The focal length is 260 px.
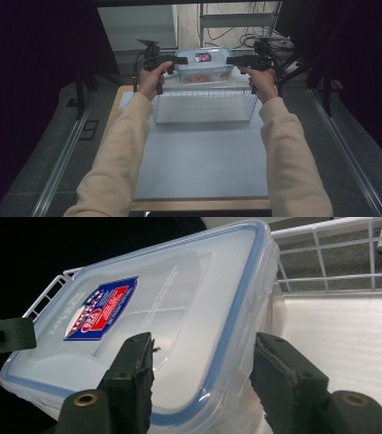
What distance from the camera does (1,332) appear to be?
0.196m

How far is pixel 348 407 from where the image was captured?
64 mm

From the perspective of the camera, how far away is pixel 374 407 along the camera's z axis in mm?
63

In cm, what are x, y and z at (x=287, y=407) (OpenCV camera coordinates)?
(2.7, 2.4, 7.5)

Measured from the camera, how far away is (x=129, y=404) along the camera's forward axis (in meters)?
0.070

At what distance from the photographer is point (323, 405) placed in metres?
0.071

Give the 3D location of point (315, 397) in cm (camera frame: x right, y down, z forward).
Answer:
(3.3, 1.9, 7.1)

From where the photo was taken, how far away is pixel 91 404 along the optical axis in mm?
62

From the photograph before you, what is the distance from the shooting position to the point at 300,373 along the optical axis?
71 millimetres

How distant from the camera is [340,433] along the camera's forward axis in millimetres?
59

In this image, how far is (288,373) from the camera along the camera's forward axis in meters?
0.075

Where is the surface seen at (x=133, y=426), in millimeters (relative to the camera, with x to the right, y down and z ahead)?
(-16, 28, 71)
